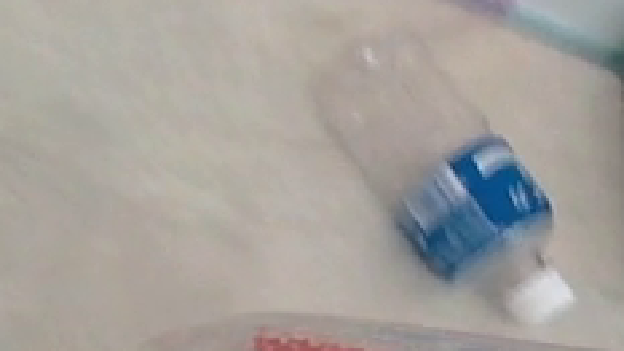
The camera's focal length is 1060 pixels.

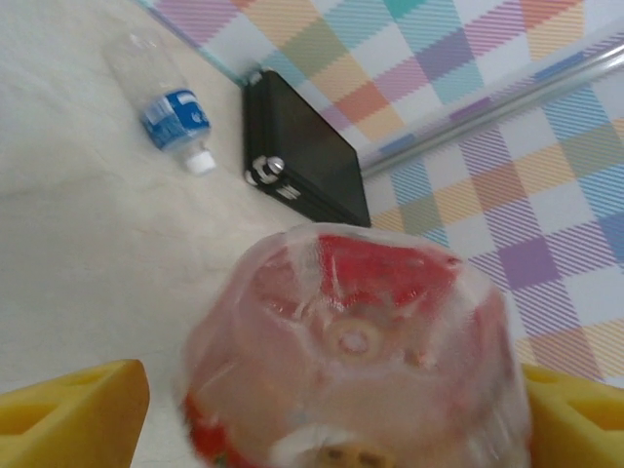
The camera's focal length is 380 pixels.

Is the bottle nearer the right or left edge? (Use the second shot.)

left

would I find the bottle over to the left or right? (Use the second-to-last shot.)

right

